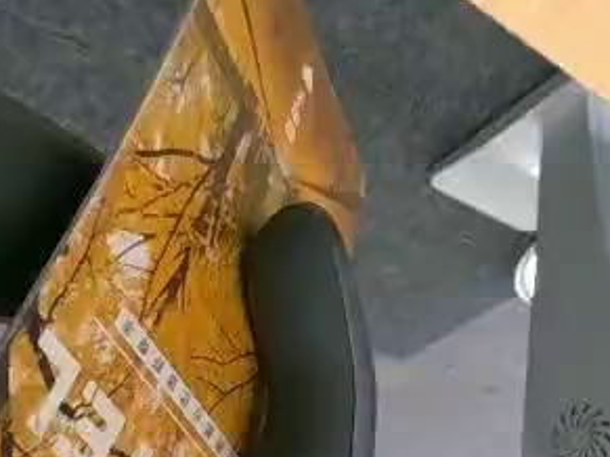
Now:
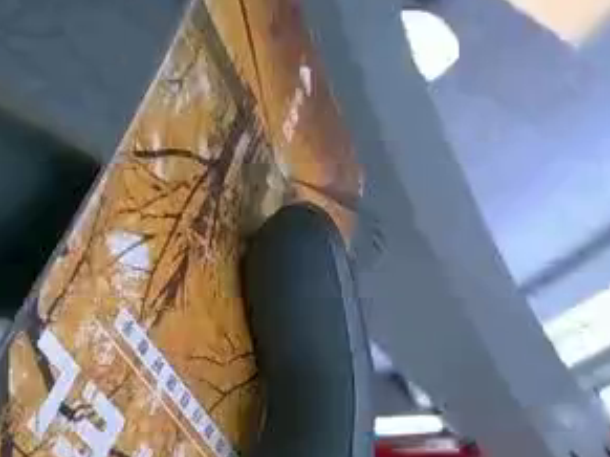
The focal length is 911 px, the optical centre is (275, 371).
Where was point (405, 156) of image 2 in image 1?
out of view
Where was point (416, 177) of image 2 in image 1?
out of view
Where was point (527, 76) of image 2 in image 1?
out of view
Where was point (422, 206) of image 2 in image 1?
out of view
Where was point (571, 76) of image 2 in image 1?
out of view
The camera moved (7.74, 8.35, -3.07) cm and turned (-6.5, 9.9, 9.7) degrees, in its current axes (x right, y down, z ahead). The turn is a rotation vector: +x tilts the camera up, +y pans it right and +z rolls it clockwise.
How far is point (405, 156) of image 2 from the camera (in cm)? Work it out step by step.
Match in image 1: out of view, so can't triangulate
Estimated depth ≈ 126.9 cm
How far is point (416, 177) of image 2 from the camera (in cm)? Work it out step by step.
Match in image 1: out of view, so can't triangulate
Estimated depth ≈ 126.3 cm
